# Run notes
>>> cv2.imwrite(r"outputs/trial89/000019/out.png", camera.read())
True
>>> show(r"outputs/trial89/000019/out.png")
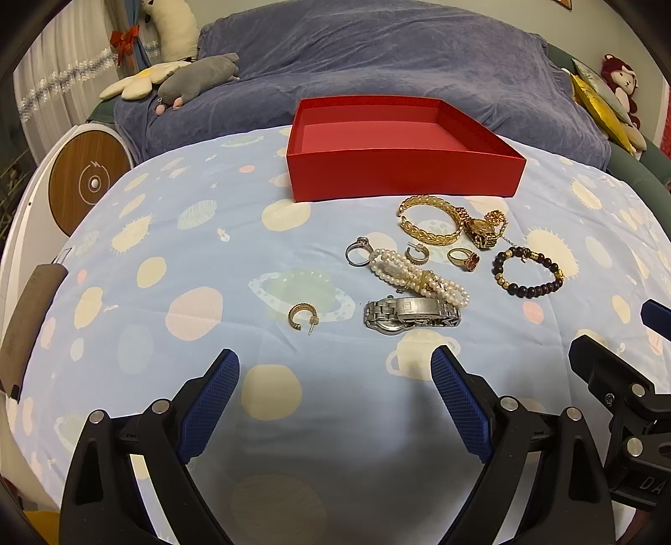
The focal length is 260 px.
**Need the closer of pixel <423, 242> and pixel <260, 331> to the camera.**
pixel <260, 331>

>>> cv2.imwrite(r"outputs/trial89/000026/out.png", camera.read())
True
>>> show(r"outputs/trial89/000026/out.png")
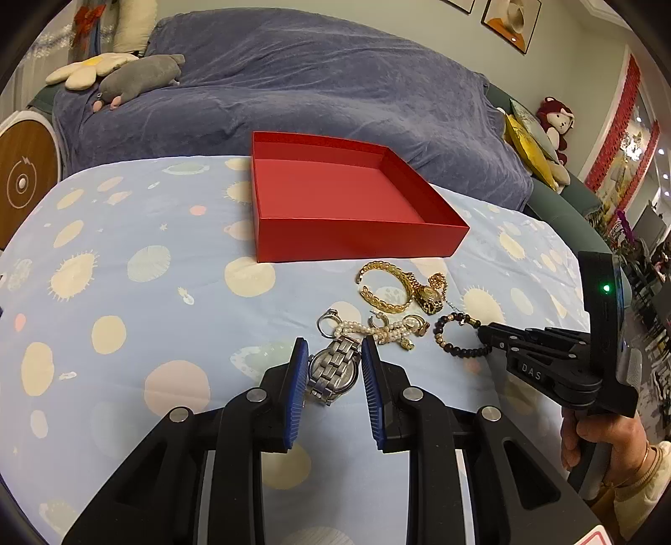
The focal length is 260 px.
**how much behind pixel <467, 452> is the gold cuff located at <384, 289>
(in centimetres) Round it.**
18 centimeters

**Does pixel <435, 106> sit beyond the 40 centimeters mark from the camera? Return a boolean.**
true

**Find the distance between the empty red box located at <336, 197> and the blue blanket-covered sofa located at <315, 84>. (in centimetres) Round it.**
95 centimeters

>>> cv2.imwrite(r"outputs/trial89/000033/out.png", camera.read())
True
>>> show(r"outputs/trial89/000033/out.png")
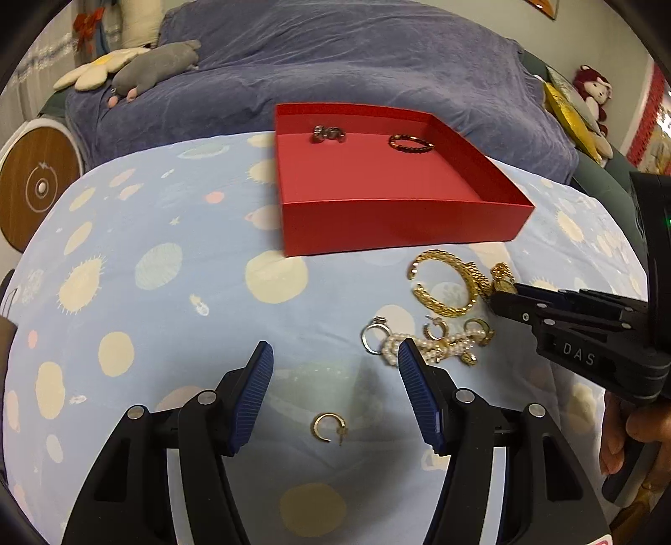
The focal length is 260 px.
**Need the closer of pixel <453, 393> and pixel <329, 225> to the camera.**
pixel <453, 393>

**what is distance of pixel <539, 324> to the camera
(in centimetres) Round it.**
12 centimeters

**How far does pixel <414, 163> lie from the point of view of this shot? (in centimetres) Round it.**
30 centimeters

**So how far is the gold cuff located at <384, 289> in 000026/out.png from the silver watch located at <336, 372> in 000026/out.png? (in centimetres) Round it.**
14 centimeters

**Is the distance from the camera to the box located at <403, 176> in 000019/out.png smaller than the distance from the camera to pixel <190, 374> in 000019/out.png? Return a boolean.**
false

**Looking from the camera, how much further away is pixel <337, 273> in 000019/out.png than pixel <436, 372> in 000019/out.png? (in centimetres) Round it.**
7 centimeters

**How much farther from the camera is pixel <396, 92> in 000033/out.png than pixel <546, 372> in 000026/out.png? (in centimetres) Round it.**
52 centimeters

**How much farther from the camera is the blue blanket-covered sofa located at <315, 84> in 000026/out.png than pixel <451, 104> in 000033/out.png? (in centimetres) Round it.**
24 centimeters

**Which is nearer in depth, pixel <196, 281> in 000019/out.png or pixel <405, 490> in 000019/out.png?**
pixel <405, 490> in 000019/out.png

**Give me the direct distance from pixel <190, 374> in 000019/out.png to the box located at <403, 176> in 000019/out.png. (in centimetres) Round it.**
23 centimeters

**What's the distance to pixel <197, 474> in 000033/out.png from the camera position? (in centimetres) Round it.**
4 centimeters

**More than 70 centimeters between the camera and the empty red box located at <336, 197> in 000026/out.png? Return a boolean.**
false

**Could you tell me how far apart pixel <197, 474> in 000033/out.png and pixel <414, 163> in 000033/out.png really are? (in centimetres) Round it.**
36 centimeters

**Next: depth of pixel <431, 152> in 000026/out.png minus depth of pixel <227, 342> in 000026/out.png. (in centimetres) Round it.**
69 centimeters

